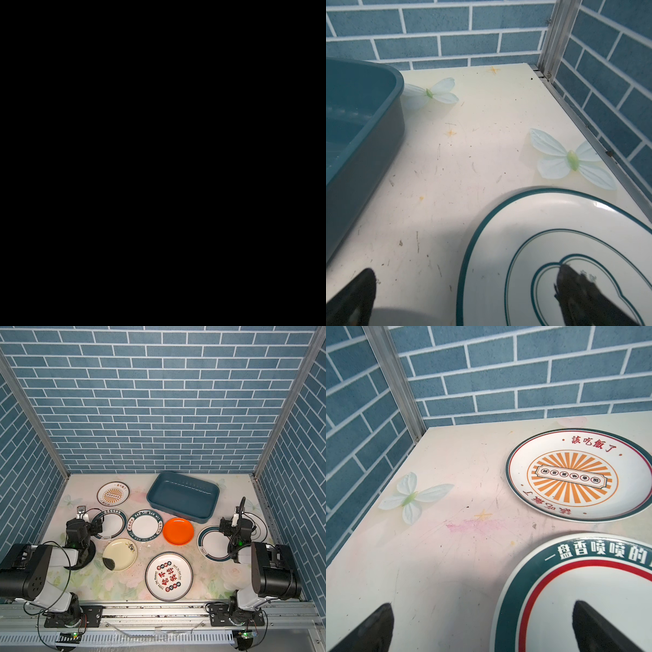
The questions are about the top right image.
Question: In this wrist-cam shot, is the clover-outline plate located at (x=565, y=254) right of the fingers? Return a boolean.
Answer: True

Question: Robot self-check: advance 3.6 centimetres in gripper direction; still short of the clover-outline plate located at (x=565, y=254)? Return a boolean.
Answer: True

